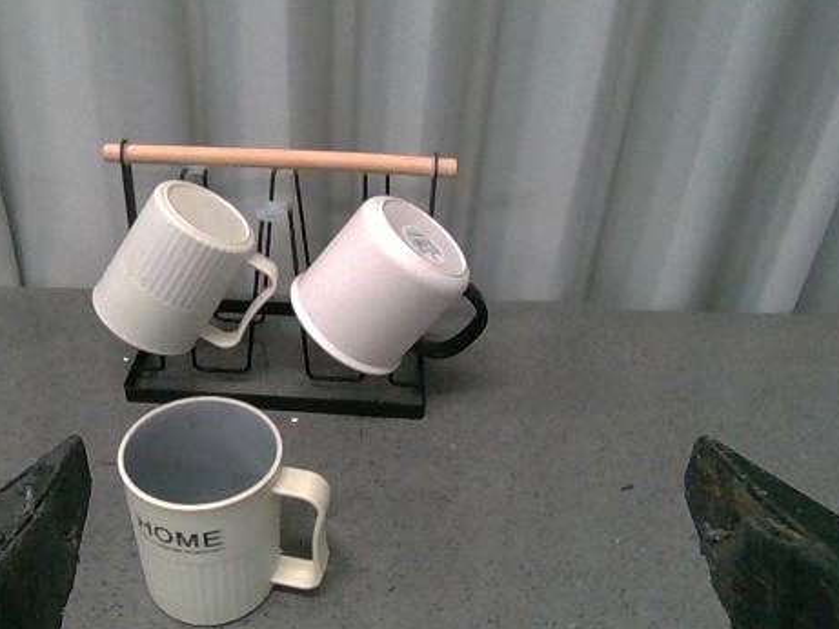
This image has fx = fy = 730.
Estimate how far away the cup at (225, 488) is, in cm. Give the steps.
Actual span ~ 11.7 cm
Edge pixels: (204, 398), (254, 608)
Span in pixels = sqrt((254 - 204)**2 + (608 - 398)**2) = 216 px
Distance from the camera = focal length * actual span / span in pixels = 730 * 11.7 / 216 = 39.5 cm
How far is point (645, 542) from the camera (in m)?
0.441
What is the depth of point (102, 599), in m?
0.404
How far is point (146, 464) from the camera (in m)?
0.395
